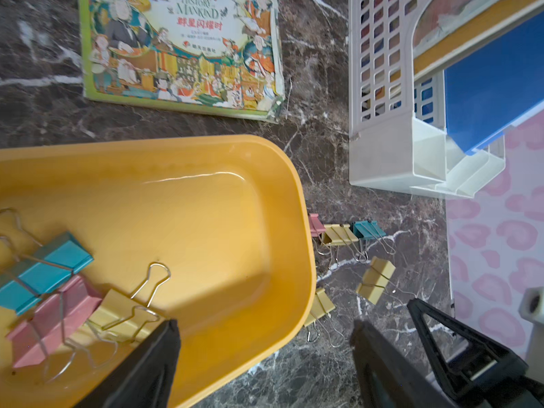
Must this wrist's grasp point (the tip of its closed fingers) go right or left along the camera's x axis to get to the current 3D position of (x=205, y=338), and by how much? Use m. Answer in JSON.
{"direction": "left", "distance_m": 0.056}

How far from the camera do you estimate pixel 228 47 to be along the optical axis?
0.235 meters

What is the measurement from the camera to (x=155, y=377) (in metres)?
0.073

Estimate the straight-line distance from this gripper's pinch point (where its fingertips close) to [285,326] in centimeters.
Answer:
11.8

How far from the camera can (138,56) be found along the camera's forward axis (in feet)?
0.640

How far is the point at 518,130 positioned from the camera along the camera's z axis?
19.13 inches

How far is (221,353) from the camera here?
7.23 inches

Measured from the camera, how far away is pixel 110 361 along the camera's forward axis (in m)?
0.173

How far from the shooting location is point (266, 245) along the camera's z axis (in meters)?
0.250

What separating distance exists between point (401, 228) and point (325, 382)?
0.852 ft

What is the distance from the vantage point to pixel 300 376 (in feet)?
0.909

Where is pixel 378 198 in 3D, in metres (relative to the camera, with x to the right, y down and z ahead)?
(0.171, -0.009, 0.375)

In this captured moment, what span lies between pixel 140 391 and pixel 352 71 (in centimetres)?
39.9

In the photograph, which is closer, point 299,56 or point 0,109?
point 0,109

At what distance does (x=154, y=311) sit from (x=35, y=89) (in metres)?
0.183

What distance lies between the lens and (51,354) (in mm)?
157

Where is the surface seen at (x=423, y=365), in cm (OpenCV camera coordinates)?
(27.6, 27.6, 42.6)

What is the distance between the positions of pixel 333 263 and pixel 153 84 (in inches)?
11.12

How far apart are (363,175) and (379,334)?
0.261 m

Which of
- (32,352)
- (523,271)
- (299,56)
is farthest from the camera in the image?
(523,271)

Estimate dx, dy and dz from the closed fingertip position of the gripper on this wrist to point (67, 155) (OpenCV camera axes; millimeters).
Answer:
(-108, -75, 24)

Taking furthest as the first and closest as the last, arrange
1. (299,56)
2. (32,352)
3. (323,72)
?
(323,72) → (299,56) → (32,352)

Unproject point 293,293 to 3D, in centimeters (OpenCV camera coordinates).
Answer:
(2.0, 8.0, 21.9)

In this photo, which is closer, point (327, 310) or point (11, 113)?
point (11, 113)

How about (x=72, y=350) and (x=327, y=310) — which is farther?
(x=327, y=310)

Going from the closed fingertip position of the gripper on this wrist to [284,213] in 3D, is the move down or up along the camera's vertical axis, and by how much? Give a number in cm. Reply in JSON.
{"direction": "up", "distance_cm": 4.1}

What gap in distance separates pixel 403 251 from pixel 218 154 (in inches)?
14.42
